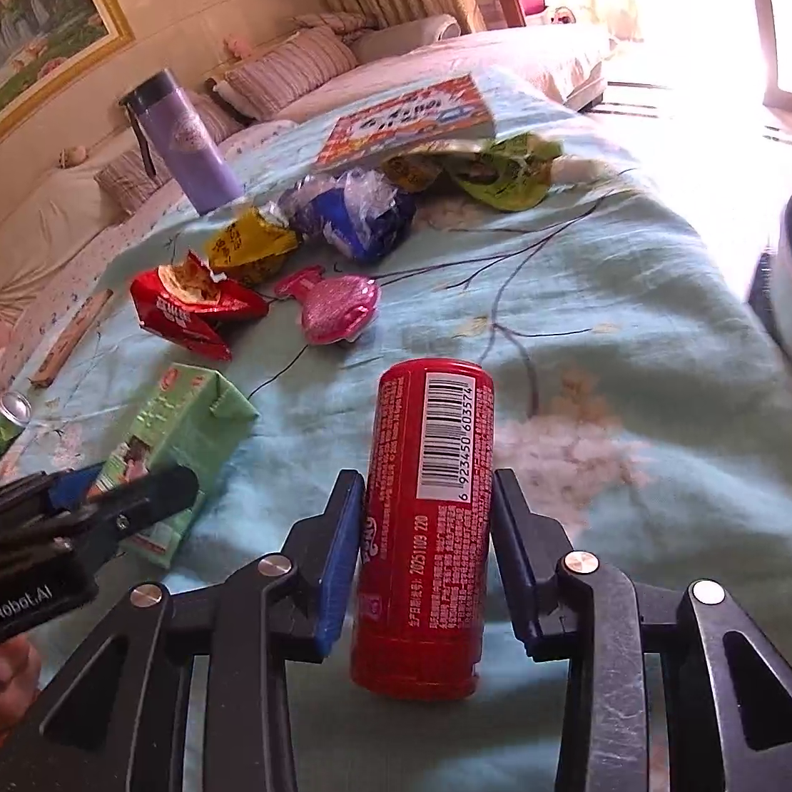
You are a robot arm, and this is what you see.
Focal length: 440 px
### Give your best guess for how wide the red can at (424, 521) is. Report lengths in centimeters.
Approximately 3.1 centimeters

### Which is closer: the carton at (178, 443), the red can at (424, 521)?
The red can

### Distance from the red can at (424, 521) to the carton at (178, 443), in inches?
Approximately 4.4 inches

